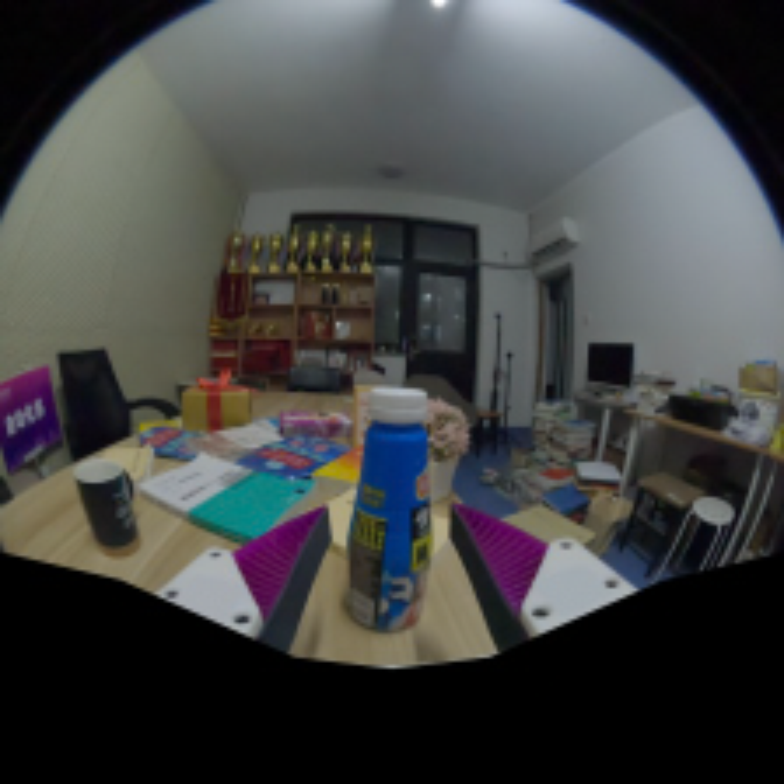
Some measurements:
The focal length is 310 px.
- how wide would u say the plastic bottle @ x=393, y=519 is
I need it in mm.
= 49
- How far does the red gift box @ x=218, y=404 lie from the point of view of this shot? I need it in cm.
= 71.4
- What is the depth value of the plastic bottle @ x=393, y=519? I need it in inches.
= 7.3
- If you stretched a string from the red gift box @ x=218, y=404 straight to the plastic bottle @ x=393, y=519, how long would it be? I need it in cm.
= 70.3
